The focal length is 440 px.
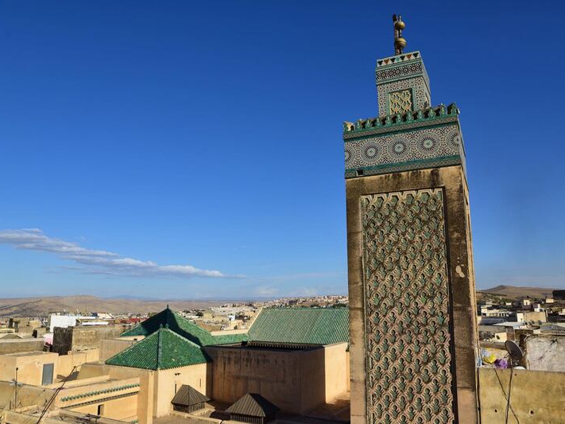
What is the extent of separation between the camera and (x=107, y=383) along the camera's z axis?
1424 centimetres

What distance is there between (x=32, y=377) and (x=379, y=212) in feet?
51.5

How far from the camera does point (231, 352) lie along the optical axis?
678 inches

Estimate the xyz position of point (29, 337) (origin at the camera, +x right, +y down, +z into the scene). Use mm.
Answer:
(-16024, 7939, 28137)

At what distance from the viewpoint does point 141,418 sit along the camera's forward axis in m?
14.7

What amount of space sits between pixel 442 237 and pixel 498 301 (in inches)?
2986

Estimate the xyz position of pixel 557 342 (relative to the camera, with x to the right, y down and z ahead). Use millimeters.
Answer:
(6269, 2971, 10088)

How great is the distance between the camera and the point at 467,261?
8.84 m

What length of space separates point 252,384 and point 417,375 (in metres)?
9.17

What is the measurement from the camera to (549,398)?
787cm

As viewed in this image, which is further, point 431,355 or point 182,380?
point 182,380

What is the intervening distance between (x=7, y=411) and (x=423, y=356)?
1031 centimetres

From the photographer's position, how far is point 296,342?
2206cm

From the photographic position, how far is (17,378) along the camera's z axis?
1691 cm

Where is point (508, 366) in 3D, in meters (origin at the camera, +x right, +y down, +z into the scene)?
(4.61, 3.15, 9.05)

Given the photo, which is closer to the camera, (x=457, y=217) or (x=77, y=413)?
(x=457, y=217)

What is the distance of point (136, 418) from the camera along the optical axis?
14.8 metres

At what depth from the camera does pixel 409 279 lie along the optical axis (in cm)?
919

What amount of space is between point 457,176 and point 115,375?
13.3 meters

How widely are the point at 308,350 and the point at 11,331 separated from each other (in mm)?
26361

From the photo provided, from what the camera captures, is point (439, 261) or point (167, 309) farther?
point (167, 309)

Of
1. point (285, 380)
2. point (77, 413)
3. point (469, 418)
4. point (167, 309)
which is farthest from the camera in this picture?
point (167, 309)

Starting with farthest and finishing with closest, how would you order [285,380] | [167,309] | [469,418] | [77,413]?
[167,309] → [285,380] → [77,413] → [469,418]
